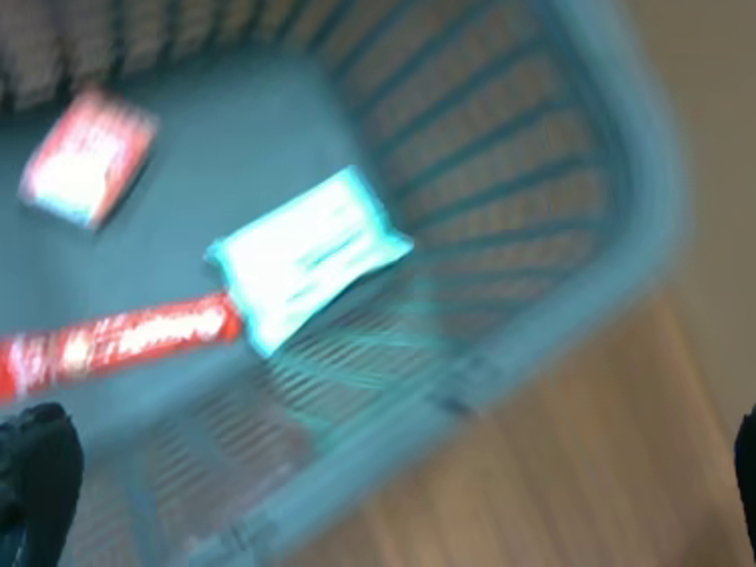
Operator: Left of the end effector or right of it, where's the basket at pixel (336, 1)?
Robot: Left!
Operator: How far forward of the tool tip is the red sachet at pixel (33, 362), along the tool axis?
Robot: Around 24.6 centimetres to go.
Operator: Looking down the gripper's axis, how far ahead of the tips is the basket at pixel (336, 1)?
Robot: Estimated 40.8 centimetres.
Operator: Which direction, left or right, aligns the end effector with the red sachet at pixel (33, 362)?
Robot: My answer: left.
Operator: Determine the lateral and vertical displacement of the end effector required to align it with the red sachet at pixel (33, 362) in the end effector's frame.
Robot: Shift 23.7 centimetres left and 19.2 centimetres down.
